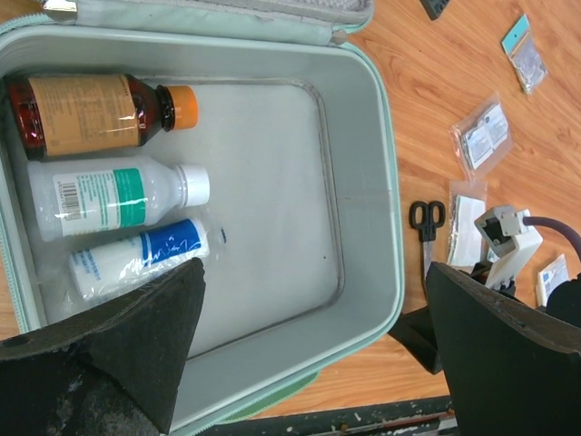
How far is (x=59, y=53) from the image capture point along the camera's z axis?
0.210 m

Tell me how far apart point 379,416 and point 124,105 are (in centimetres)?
40.6

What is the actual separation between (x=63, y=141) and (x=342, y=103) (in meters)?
0.208

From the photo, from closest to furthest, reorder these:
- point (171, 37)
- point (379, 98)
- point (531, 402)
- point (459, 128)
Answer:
point (531, 402) < point (171, 37) < point (379, 98) < point (459, 128)

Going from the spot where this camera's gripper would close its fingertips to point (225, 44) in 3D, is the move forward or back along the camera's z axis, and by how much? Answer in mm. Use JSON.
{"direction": "forward", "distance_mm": 86}

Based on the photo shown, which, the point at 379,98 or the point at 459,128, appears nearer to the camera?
the point at 379,98

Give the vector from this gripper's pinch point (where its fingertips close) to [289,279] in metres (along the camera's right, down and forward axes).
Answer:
(-0.010, 0.035, 0.198)

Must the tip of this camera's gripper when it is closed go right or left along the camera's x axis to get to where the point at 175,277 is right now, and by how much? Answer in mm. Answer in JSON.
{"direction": "left", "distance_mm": 44}

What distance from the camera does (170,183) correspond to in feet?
0.833

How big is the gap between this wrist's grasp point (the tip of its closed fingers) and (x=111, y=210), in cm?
14.1

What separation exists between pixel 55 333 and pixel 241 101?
263 mm

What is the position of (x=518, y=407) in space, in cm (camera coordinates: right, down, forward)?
(4.8, 4.0, 7.9)

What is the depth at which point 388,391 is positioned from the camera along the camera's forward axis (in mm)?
435

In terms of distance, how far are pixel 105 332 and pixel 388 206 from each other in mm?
259

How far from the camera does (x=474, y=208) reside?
0.498 m

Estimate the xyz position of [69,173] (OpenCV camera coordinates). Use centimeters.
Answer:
(-12.0, -2.4, 22.2)

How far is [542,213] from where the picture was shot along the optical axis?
61.3 cm

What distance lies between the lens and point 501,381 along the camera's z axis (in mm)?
86

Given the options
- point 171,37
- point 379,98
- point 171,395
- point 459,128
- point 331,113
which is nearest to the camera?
point 171,395

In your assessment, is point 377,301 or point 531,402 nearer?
point 531,402

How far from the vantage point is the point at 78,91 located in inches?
8.73

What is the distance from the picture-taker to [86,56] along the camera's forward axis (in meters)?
0.222

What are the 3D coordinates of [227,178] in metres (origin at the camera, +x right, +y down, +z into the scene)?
(-0.049, -0.031, 0.313)

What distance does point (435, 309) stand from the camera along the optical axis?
0.135 metres

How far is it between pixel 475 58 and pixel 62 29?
479 mm

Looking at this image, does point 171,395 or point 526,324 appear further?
point 171,395

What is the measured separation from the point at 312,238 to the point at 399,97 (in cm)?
19.3
